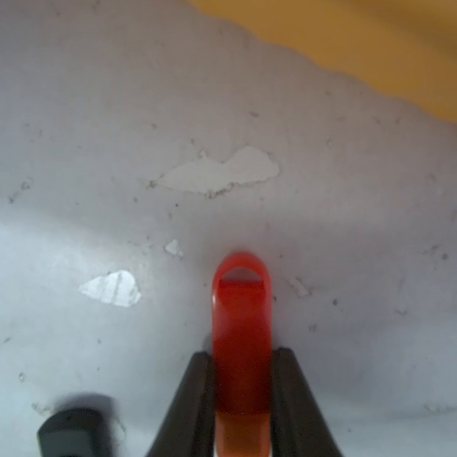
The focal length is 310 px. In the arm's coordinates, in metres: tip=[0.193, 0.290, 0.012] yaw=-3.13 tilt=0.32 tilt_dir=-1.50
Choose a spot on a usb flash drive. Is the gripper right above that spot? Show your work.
Usb flash drive: pixel (240, 342)
Spot straight below the gripper: (242, 369)
Gap right in the image ≈ -0.001 m
Gap up in the image ≈ 0.014 m
Image right, in the arm's axes = (cos(yaw), sin(yaw)) = (cos(-3.13), sin(-3.13)) = (-1.000, -0.012)
Image up, in the arm's axes = (-sin(yaw), cos(yaw)) = (0.012, -1.000)
Move = gap right × image right + gap up × image up = -0.001 × (-1.000, -0.012) + 0.014 × (0.012, -1.000) = (0.001, -0.014) m
Target = tip + move = (0.193, 0.290) + (0.001, -0.014) = (0.194, 0.276) m
Distance to move = √(0.001² + (-0.014)²) = 0.014 m
Lined up (within 0.02 m)? 0.014 < 0.02, so yes
